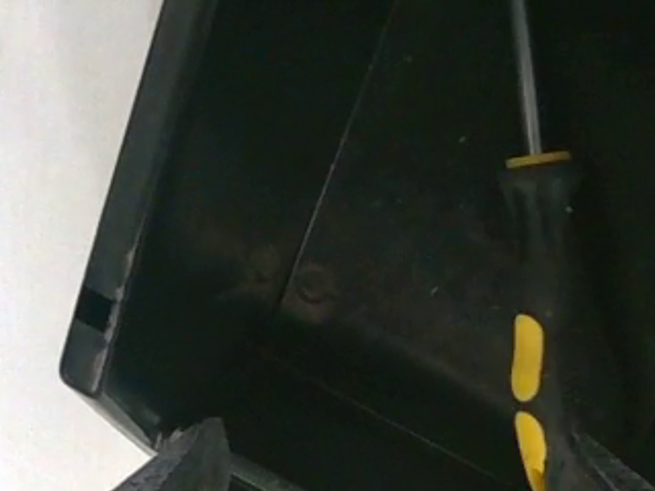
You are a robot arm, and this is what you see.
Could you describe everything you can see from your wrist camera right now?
I'm looking down into a dark, straight-sided bin that fills most of the view, with a pale surface outside it on the left. A screwdriver with a black and yellow handle and a metal shaft lies inside on the right. The tips of my gripper show at the bottom edge, and the inside of the bin is quite dim.
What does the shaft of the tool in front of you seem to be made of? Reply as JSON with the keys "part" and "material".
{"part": "shaft", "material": "metal"}
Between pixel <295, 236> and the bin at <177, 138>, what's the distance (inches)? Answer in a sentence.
Measured in 3D, the distance from pixel <295, 236> to the bin at <177, 138> is 2.0 in.
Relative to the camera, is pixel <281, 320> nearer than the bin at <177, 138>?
Nope.
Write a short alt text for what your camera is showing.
A black and yellow screwdriver lying in a dark bin, seen from above a robot's gripper.
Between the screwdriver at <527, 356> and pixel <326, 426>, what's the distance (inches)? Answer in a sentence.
The screwdriver at <527, 356> and pixel <326, 426> sit about 2.1 in from each other.
